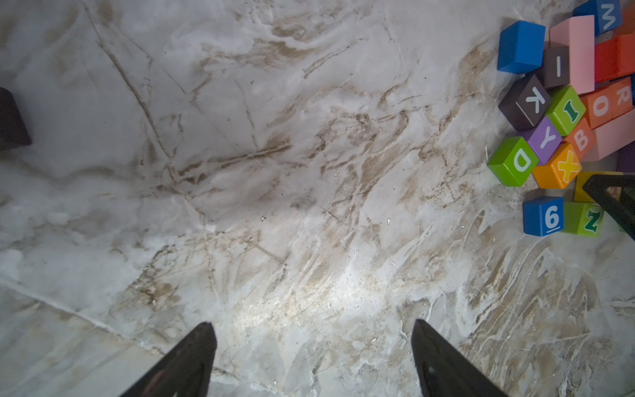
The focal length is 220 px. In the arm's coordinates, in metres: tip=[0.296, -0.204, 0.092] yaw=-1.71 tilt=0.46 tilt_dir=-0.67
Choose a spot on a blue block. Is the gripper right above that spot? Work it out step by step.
Blue block: pixel (521, 48)
Going straight down, the gripper lands at: (289, 268)
Error right in the image ~ 0.184 m
Error up in the image ~ 0.161 m
Image right, in the arm's axes = (cos(yaw), sin(yaw)) = (cos(-1.71), sin(-1.71)) = (-0.139, -0.990)
Image up, in the arm's axes = (-sin(yaw), cos(yaw)) = (0.990, -0.139)
Move = error right * image right + error up * image up = 0.184 * (-0.139, -0.990) + 0.161 * (0.990, -0.139) = (0.134, -0.205) m
Goal = tip + move = (0.296, -0.204) + (0.134, -0.205) = (0.430, -0.409) m
Distance to move = sqrt(0.134**2 + (-0.205)**2) = 0.245 m
Lined up (within 0.02 m)? 0.245 >= 0.02, so no
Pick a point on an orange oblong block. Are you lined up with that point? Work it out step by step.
Orange oblong block: pixel (556, 174)
Going straight down, the gripper lands at: (289, 268)
Error right in the image ~ 0.234 m
Error up in the image ~ 0.068 m
Image right, in the arm's axes = (cos(yaw), sin(yaw)) = (cos(-1.71), sin(-1.71)) = (-0.139, -0.990)
Image up, in the arm's axes = (-sin(yaw), cos(yaw)) = (0.990, -0.139)
Move = error right * image right + error up * image up = 0.234 * (-0.139, -0.990) + 0.068 * (0.990, -0.139) = (0.035, -0.241) m
Goal = tip + move = (0.296, -0.204) + (0.035, -0.241) = (0.331, -0.445) m
Distance to move = sqrt(0.035**2 + (-0.241)**2) = 0.244 m
Lined up (within 0.02 m)? 0.244 >= 0.02, so no
